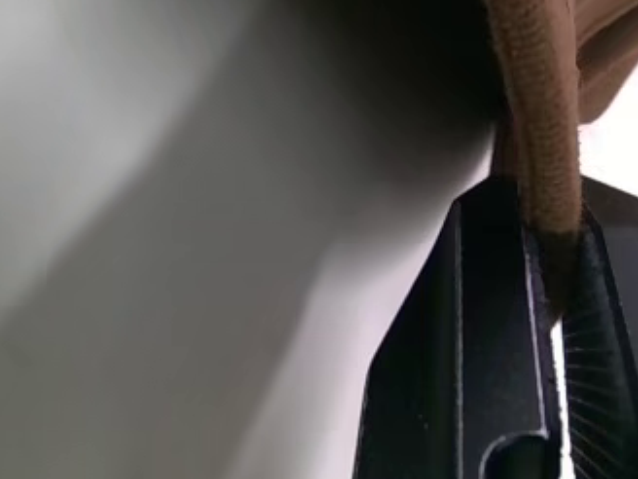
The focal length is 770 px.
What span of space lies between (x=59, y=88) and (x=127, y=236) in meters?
0.019

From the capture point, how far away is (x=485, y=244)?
0.073 m

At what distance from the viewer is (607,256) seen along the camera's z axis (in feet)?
0.223

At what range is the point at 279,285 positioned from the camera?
4.44 inches

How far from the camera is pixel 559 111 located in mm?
69

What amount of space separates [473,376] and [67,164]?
5.4 cm

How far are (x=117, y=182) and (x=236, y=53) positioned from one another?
2.7cm

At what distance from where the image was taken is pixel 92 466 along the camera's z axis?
3.44 inches

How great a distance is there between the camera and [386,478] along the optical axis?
0.061 m

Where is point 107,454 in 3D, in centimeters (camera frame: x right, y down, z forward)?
(-2.2, 2.3, 8.9)

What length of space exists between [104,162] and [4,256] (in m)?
0.016

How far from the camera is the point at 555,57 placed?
0.213ft

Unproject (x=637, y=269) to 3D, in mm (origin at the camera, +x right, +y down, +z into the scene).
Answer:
(29, 3, 67)

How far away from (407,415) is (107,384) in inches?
1.61

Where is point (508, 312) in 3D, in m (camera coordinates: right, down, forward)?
(0.017, 0.006, 0.066)

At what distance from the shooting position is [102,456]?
0.088m

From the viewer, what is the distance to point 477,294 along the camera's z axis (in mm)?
68
